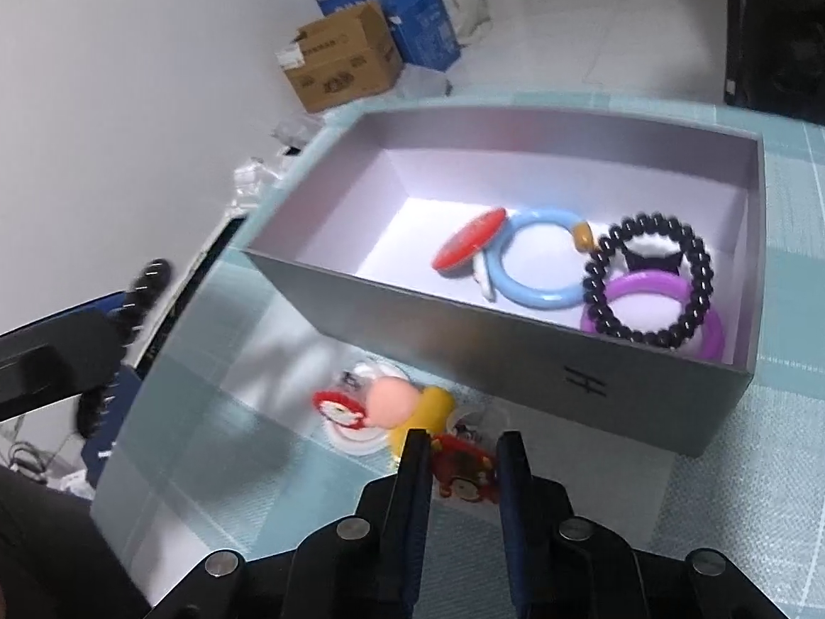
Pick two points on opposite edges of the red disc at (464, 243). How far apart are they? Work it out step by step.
Physical size ~ 4.1 cm
Edge pixels: (434, 269), (506, 210)
Size in the image = sqrt((506 - 434)**2 + (269 - 210)**2) = 93 px
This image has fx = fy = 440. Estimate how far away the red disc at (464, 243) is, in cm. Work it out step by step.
Distance = focal length * physical size / size in the image = 440 * 4.1 / 93 = 19.4 cm
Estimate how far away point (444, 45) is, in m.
1.171
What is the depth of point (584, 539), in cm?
7.5
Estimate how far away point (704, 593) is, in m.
0.057
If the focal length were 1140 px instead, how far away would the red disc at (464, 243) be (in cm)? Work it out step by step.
Distance = focal length * physical size / size in the image = 1140 * 4.1 / 93 = 50.3 cm
